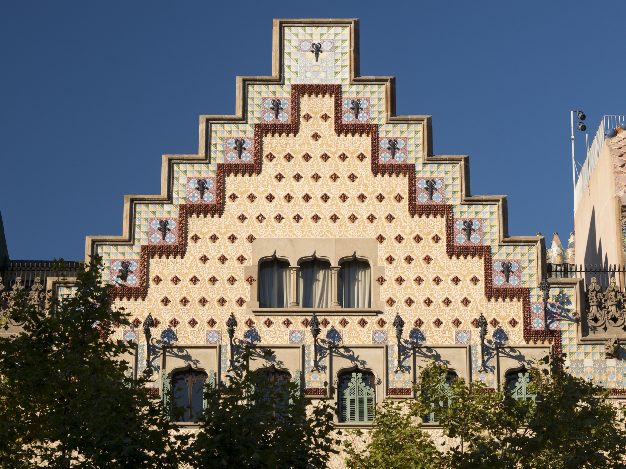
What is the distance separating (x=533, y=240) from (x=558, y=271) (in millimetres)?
1156

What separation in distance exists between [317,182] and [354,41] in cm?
420

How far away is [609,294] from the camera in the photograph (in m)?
33.5

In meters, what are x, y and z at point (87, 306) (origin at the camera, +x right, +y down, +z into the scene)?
(-4.60, 1.48, 26.62)

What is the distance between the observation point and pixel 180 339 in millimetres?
32989

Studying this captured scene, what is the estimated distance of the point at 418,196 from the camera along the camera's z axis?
112 ft

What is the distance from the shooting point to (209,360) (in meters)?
32.8

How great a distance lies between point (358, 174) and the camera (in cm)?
3440

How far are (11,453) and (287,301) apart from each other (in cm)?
1039

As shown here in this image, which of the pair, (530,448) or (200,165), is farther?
(200,165)

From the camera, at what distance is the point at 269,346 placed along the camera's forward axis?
32.8 m

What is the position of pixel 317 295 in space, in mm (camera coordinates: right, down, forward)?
(112, 1581, 33750)

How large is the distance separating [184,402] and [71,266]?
870cm

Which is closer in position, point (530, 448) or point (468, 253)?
point (530, 448)

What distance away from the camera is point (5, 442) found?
24.7 m

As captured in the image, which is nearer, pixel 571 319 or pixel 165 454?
pixel 165 454

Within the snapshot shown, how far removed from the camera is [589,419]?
24.9 m

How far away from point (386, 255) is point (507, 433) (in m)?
5.83

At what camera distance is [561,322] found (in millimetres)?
33120

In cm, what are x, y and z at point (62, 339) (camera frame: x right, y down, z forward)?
(-504, 211, 2625)

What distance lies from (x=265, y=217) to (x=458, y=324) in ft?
18.9
